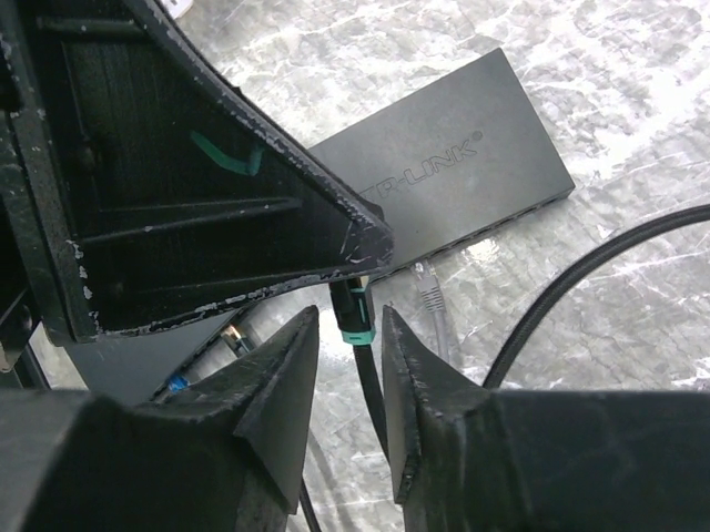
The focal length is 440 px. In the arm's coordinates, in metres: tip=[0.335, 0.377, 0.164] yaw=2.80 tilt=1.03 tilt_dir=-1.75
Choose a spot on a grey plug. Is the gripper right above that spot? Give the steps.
Grey plug: at (427, 290)
Spot straight below the gripper: (347, 317)
Error right in the picture ≈ 0.011 m
Error up in the picture ≈ 0.018 m
Picture right, in the arm's axes = (cos(yaw), sin(yaw)) = (cos(2.80), sin(2.80)) = (-0.942, 0.335)
Picture up, in the arm's axes = (-sin(yaw), cos(yaw)) = (-0.335, -0.942)
Move = error right · picture right + error up · picture up = 0.011 · (-0.942, 0.335) + 0.018 · (-0.335, -0.942) = (-0.016, -0.013) m
Target = tip + move = (0.335, 0.377) + (-0.016, -0.013) = (0.319, 0.364) m
Distance to move = √((-0.016)² + (-0.013)²) = 0.021 m
Lined up (within 0.02 m)? 0.021 ≥ 0.02, so no
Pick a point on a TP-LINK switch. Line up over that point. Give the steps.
TP-LINK switch: at (466, 166)
Spot straight below the gripper: (347, 317)
Error right in the picture ≈ 0.037 m
Error up in the picture ≈ 0.093 m
Picture right, in the arm's axes = (cos(yaw), sin(yaw)) = (cos(2.80), sin(2.80)) = (-0.942, 0.335)
Picture up, in the arm's axes = (-sin(yaw), cos(yaw)) = (-0.335, -0.942)
Move = error right · picture right + error up · picture up = 0.037 · (-0.942, 0.335) + 0.093 · (-0.335, -0.942) = (-0.066, -0.075) m
Target = tip + move = (0.335, 0.377) + (-0.066, -0.075) = (0.269, 0.302) m
Distance to move = √((-0.066)² + (-0.075)²) = 0.100 m
Already lined up (within 0.02 m)? 0.100 ≥ 0.02, so no
